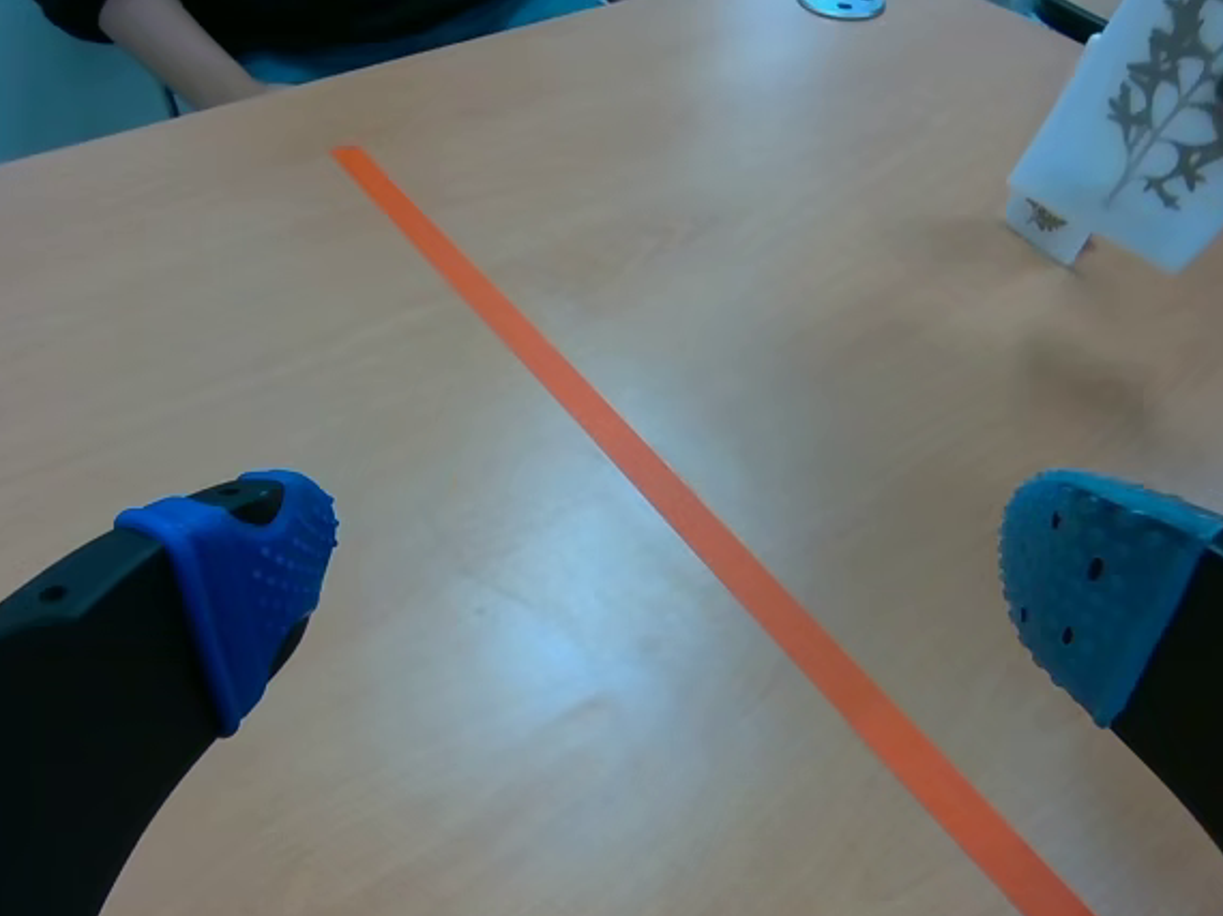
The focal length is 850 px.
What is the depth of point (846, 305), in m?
0.478
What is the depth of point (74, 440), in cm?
39.3
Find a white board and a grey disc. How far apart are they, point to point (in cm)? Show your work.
White board: at (1174, 101), depth ≈ 36.3 cm
Grey disc: at (840, 1), depth ≈ 74.0 cm
Offset in the image plane ≈ 25.9 cm
Depth offset = 74.0 − 36.3 = 37.7 cm
Total distance = √(offset in the image plane² + depth offset²) = √(25.9² + 37.7²) = 45.7 cm
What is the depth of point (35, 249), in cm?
48.0
